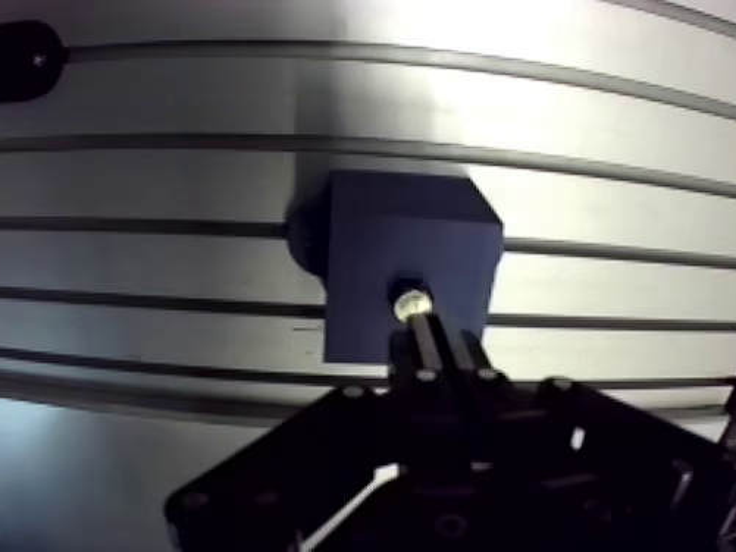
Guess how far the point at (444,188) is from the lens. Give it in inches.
Around 10.8 in.
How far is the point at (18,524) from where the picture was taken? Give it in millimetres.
The depth is 405 mm.
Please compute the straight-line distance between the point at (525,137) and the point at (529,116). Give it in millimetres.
approx 12 mm
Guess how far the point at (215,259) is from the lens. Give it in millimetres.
Maybe 314 mm.
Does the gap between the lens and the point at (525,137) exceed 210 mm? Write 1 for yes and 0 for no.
1
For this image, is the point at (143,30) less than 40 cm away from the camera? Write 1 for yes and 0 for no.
1
